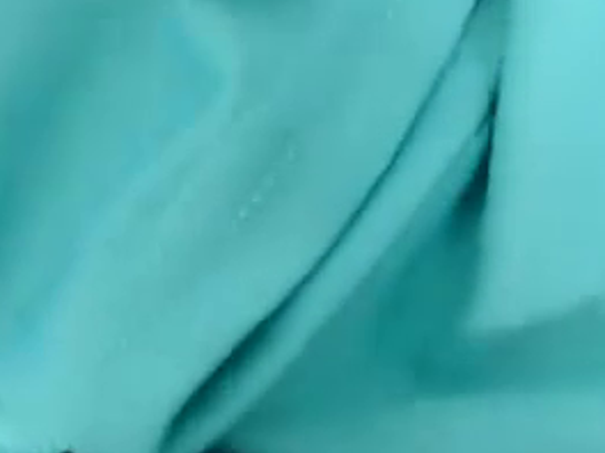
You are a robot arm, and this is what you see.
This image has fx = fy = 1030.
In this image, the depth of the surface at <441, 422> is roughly 14.1 centimetres.
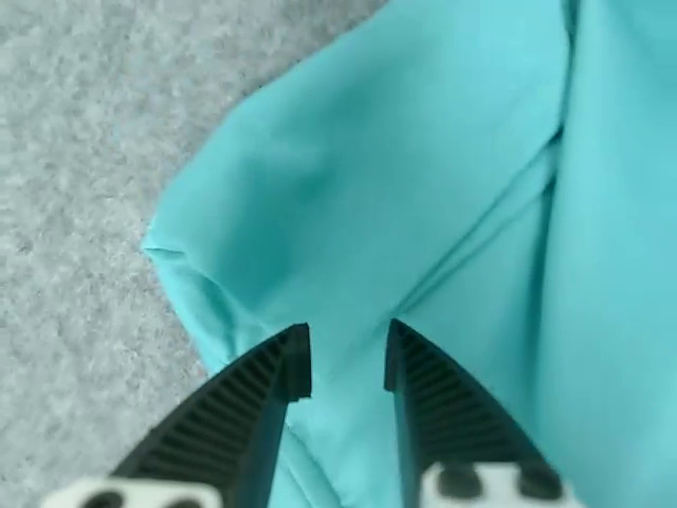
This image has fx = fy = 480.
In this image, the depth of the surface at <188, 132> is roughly 16.2 centimetres.
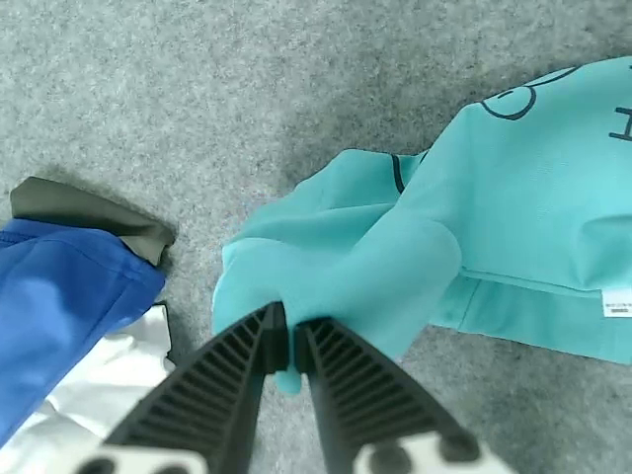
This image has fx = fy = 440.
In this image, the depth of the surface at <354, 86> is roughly 28.2 centimetres.
